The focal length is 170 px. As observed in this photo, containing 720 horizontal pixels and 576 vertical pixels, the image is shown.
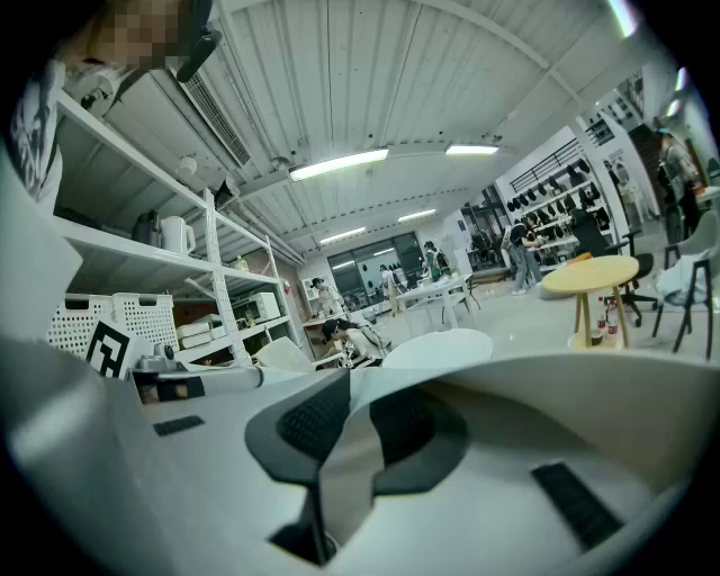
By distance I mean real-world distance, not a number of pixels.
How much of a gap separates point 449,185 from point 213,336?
17.344 feet

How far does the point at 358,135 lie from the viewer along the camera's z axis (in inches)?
69.06

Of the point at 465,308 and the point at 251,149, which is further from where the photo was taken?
the point at 465,308

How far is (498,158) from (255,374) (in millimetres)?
5209

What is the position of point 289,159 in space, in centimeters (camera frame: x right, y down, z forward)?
(-90.6, -161.5, 178.4)

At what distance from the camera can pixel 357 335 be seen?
5.642 feet

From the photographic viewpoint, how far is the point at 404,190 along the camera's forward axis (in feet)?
11.77

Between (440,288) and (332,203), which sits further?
(332,203)

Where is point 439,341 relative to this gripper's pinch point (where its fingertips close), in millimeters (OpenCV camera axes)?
(407, 233, 682)

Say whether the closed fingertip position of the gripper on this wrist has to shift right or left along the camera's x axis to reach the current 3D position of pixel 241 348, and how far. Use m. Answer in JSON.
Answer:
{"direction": "left", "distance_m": 0.686}

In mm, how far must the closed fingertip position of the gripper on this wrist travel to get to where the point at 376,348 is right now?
1838

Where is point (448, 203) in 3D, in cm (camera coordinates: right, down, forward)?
(257.7, -240.7, 435.8)

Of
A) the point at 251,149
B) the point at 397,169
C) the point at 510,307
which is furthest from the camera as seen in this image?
the point at 397,169

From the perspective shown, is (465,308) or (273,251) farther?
(273,251)

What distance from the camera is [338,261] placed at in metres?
4.58

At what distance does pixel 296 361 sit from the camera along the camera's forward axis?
3.859ft

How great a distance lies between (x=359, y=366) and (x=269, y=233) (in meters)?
2.60

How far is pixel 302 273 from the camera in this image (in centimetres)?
455.7

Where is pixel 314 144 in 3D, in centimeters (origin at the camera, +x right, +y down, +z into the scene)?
(-56.5, -172.9, 169.2)

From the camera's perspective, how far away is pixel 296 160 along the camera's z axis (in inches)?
72.51

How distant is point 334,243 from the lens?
4.61m

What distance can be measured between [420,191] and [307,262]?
138.83 inches

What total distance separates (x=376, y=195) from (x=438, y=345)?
3.54 meters

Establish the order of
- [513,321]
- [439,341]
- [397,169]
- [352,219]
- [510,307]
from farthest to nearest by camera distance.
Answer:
1. [352,219]
2. [397,169]
3. [510,307]
4. [513,321]
5. [439,341]

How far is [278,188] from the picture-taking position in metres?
2.24

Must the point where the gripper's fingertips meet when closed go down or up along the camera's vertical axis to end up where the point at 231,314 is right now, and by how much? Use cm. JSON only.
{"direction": "down", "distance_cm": 12.2}

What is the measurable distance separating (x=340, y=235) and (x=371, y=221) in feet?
3.13
